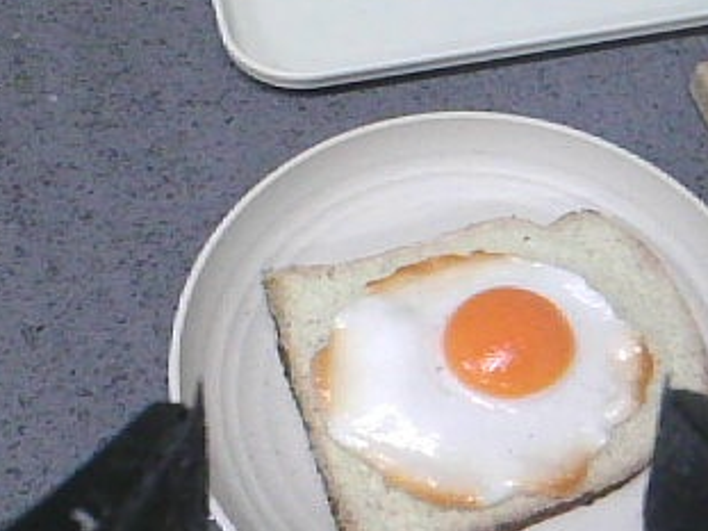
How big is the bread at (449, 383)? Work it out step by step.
Physical span: about 13.3 cm
Edge pixels: (305, 432), (685, 305)
Apparent span = sqrt((685 - 305)^2 + (432 - 305)^2) = 401 px
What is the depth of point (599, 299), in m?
0.37
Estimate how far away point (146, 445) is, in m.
0.10
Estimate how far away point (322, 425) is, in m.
0.34
